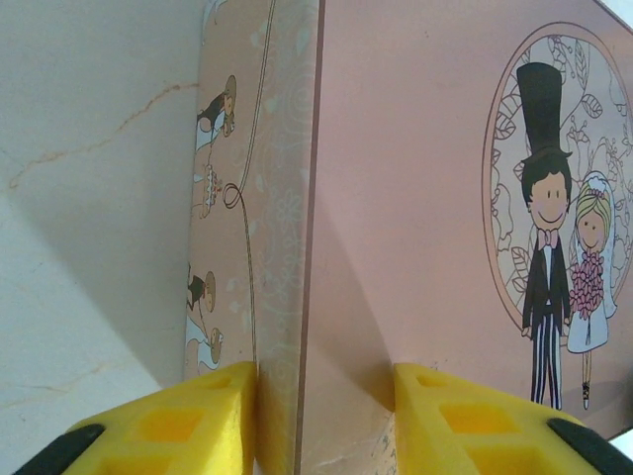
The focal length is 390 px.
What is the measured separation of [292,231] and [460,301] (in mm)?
55

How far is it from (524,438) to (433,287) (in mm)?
46

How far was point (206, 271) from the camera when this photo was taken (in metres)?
0.125

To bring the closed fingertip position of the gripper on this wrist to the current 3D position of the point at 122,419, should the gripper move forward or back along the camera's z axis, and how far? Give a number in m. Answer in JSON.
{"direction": "back", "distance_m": 0.027}

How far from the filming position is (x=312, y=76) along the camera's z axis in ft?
0.266

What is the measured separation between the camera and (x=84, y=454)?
0.057m

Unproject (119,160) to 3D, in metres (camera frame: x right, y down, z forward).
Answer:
(-0.068, -0.026, 0.132)

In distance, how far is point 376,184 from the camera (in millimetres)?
90

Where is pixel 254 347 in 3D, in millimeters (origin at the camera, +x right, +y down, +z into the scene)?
(-15, 26, 93)

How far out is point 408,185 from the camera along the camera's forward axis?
0.314 ft

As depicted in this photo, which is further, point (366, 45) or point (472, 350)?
point (472, 350)

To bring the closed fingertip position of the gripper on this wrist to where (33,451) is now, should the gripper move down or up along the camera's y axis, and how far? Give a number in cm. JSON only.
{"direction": "down", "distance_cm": 3.3}

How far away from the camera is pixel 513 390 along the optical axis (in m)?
0.124

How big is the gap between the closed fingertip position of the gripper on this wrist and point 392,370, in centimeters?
1.7

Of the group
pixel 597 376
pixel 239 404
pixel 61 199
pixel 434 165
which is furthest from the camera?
pixel 597 376

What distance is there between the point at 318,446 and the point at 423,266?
0.160ft

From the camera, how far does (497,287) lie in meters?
0.118

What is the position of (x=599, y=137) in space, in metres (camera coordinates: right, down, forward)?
(0.114, -0.040, 0.154)

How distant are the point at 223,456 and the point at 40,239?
9.8 centimetres

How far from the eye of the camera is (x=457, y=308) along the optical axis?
107mm

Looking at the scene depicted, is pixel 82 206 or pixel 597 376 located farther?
pixel 597 376

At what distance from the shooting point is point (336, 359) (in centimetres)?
8.4

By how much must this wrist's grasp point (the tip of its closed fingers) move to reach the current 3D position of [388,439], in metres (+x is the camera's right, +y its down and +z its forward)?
(0.016, 0.014, 0.000)

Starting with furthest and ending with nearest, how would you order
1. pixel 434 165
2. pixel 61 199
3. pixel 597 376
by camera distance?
pixel 597 376
pixel 61 199
pixel 434 165

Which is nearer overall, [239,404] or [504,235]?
[239,404]

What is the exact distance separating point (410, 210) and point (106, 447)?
0.253 feet
